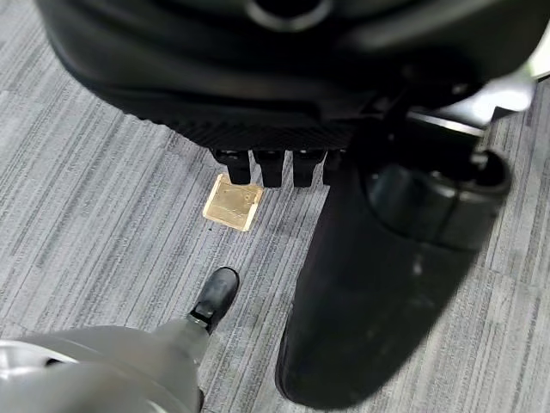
estimated depth of point (107, 171): 60.9 centimeters
estimated depth of point (472, 374): 55.4 centimeters
estimated depth of point (122, 127): 63.0 centimeters
estimated depth of point (244, 200): 59.9 centimeters
estimated depth of point (246, 329): 55.0 centimeters
estimated depth of point (387, 41): 4.1 centimeters
